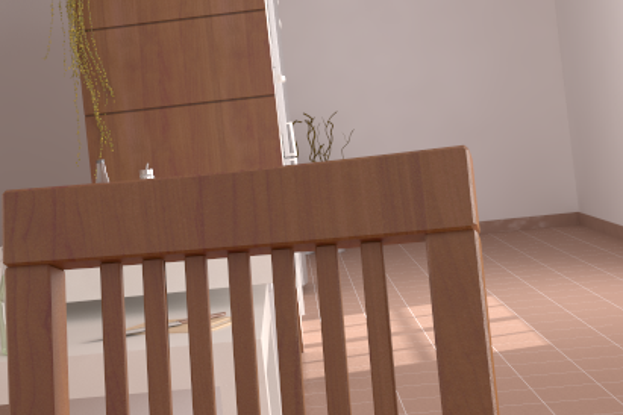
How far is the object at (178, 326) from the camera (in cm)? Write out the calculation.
Edge pixels: (125, 334), (230, 319)
Actual size ≈ 24.0 cm
Size in pixels = √((230 − 125)² + (334 − 319)²) = 106 px
Focal length ≈ 1340 px
Depth = focal length × actual size ÷ size in pixels = 1340 × 24.0 ÷ 106 = 303.4 cm
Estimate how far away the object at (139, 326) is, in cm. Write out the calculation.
Edge pixels: (95, 331), (231, 321)
Actual size ≈ 30.6 cm
Size in pixels = √((231 − 95)² + (331 − 321)²) = 136 px
Depth = focal length × actual size ÷ size in pixels = 1340 × 30.6 ÷ 136 = 301.5 cm
